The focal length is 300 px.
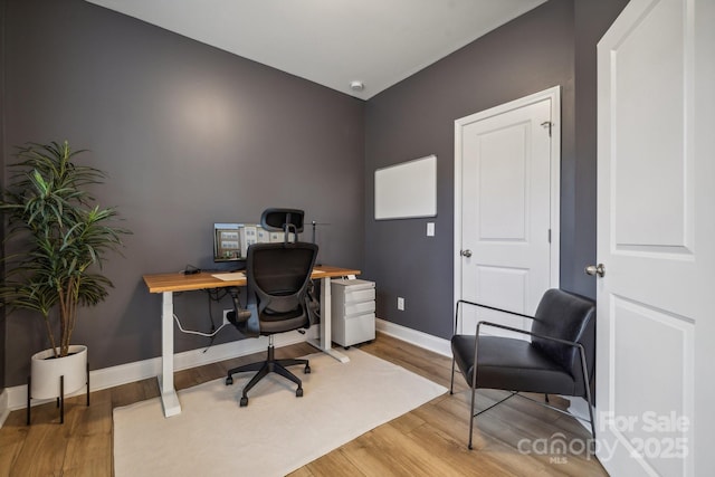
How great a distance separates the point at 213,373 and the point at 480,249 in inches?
94.4

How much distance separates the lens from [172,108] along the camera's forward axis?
2.42 metres

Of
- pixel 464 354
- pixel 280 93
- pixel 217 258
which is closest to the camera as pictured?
pixel 464 354

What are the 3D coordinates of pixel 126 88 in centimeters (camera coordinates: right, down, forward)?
(-173, -112, 224)

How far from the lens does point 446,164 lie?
2.78m

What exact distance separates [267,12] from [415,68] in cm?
147

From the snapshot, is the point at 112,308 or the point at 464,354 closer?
the point at 464,354

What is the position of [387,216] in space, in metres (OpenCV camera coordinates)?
(0.33, -0.25, 3.37)

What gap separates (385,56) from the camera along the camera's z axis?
9.11ft

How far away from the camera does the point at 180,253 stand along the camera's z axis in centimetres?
246

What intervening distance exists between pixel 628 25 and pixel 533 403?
209 cm

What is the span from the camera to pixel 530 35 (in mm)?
2189

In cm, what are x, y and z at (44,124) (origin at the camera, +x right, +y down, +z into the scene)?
(-207, -75, 197)

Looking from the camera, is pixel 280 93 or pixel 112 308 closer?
pixel 112 308

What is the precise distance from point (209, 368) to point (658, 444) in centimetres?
273

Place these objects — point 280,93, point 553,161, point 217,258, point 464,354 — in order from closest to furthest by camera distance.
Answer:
1. point 464,354
2. point 553,161
3. point 217,258
4. point 280,93

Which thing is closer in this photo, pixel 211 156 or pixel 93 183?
pixel 93 183

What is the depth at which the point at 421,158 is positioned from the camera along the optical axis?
300cm

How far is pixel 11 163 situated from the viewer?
1.86 m

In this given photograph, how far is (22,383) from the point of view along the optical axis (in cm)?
190

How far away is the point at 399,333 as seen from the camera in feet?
10.5

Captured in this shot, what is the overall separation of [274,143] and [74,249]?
1781 mm

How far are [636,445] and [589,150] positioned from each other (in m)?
1.44
